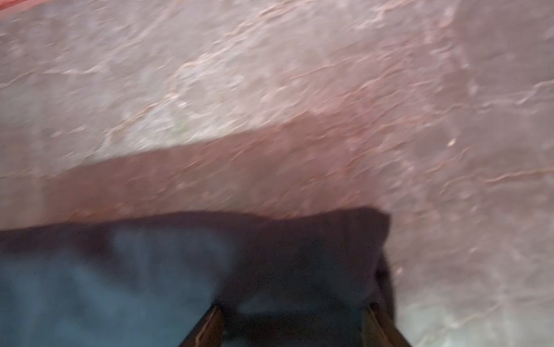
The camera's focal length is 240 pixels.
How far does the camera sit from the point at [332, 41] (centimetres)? 13.2 centimetres
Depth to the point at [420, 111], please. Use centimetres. 11.6 centimetres
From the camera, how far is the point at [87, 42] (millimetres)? 182 millimetres
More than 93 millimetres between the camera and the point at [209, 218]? yes
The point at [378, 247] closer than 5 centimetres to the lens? no
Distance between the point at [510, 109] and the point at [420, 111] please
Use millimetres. 38 millimetres
